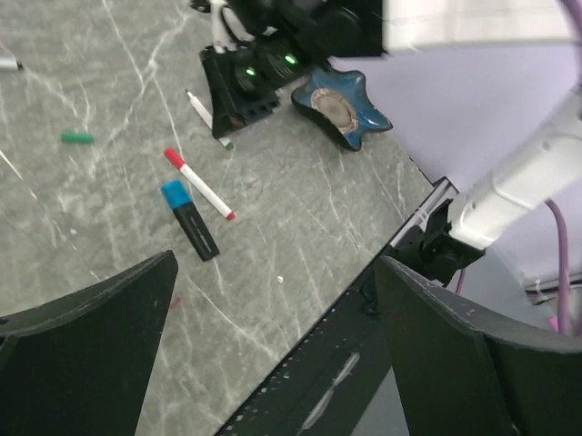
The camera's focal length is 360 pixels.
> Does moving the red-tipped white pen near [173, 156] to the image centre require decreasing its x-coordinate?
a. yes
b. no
b.
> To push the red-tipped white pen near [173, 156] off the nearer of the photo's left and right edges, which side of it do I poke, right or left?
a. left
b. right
b.
